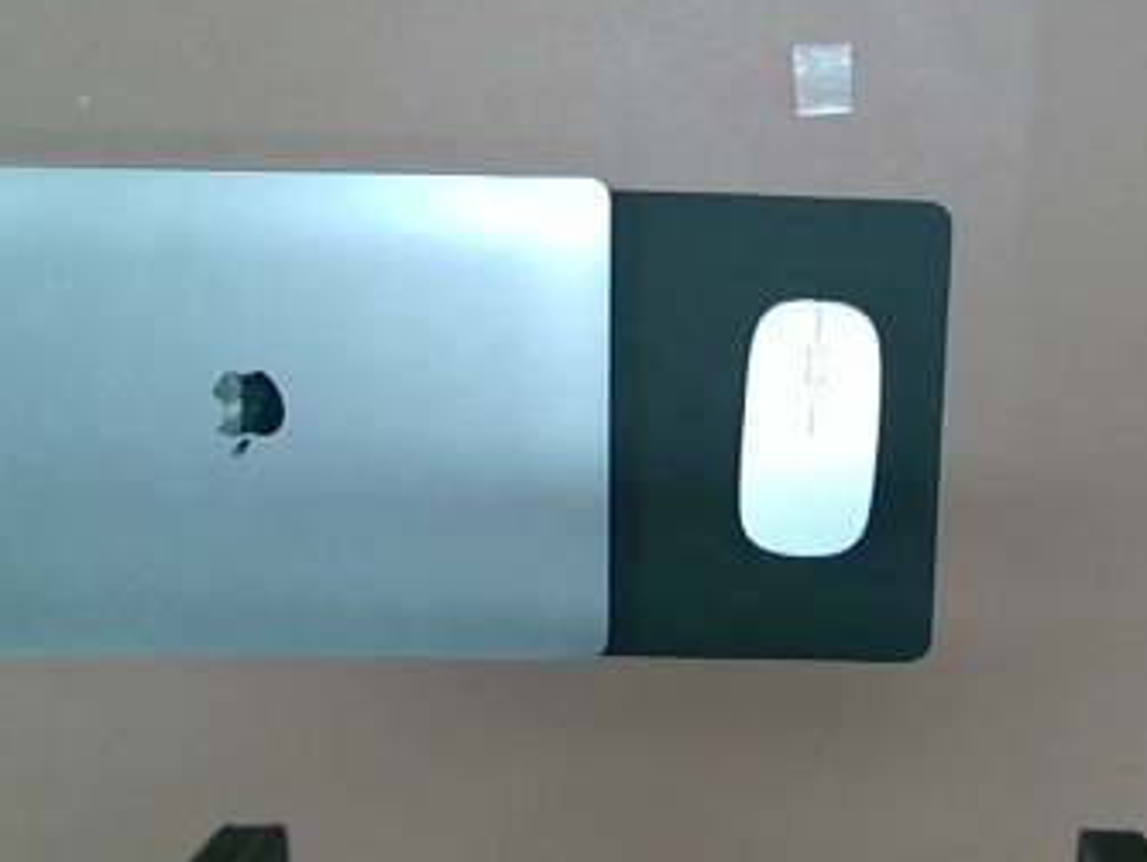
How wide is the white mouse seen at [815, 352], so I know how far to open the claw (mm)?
59

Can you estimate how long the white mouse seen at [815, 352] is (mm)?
113

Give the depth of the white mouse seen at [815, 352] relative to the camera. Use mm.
585

